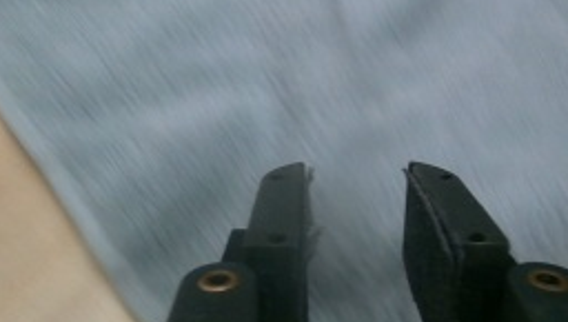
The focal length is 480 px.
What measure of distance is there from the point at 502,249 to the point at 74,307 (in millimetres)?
106

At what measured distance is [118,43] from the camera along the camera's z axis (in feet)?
0.571

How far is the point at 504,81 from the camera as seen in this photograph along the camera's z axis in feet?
0.672

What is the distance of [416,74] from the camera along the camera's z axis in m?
0.197

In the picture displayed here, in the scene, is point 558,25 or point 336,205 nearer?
point 336,205

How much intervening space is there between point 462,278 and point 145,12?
15.2cm

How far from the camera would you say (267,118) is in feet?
0.559

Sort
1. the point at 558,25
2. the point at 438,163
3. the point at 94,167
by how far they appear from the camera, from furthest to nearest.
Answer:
the point at 558,25 → the point at 438,163 → the point at 94,167

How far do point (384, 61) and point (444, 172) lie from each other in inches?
3.67

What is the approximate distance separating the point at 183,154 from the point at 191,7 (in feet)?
0.217

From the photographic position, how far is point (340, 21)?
20.1cm

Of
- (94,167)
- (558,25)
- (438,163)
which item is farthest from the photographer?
(558,25)

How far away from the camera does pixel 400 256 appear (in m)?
0.152

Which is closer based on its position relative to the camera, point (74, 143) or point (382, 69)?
point (74, 143)

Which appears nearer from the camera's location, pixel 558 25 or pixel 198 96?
pixel 198 96

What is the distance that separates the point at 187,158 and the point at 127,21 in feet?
0.203

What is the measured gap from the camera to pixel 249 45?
0.609ft

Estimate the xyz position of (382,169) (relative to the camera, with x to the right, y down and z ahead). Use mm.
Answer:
(35, 3, 170)

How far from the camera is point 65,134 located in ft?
0.503

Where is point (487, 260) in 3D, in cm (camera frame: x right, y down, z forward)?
(3.4, 1.7, 7.7)

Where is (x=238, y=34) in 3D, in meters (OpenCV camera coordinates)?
(-0.017, -0.048, 0.188)

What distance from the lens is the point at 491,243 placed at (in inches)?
3.06

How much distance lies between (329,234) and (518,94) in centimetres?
11.3
